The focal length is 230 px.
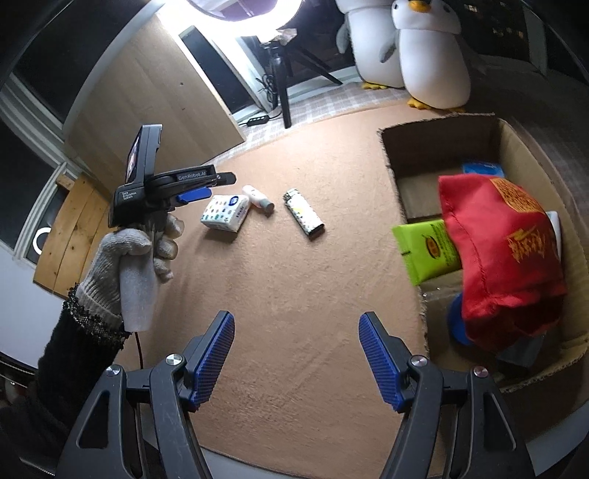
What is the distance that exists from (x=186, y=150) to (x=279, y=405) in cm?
57.7

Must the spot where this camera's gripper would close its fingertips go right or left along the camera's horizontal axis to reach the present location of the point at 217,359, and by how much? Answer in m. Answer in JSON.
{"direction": "left", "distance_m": 0.033}

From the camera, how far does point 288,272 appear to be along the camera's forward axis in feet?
0.883

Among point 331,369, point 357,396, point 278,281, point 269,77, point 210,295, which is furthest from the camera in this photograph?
point 269,77

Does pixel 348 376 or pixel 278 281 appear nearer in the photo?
pixel 348 376

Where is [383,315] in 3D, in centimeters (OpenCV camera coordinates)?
(8.4, 5.9, 20.1)

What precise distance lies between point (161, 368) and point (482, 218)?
18.6 centimetres

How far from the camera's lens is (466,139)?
19.0cm

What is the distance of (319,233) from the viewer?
273 mm

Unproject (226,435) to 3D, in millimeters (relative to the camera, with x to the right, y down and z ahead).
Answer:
(-85, 226, 206)

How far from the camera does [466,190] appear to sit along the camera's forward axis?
12.6 cm

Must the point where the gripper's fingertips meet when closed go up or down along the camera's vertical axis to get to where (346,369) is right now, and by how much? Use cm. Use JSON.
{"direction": "down", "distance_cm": 7.3}

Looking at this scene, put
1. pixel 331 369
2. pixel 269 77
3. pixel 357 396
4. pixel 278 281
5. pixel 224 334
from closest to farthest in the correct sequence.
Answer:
pixel 224 334 → pixel 357 396 → pixel 331 369 → pixel 278 281 → pixel 269 77

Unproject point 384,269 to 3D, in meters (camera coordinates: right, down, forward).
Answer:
(0.091, 0.016, 0.219)

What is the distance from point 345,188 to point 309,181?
6.0 centimetres

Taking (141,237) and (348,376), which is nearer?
(348,376)

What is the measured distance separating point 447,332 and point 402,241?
97 mm

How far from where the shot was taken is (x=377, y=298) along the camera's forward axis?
8.26 inches

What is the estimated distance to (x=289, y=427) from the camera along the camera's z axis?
0.187 m

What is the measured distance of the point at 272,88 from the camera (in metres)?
0.420

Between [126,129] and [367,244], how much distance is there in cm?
65.3

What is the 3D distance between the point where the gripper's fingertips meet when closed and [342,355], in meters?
0.105

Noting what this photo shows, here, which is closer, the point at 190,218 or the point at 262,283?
the point at 262,283

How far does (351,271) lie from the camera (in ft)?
0.769

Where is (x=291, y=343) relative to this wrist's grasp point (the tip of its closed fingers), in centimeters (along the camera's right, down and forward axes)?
(-0.4, 5.9, 10.0)

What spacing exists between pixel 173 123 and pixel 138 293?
44.2cm

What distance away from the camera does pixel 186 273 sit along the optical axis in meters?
0.359
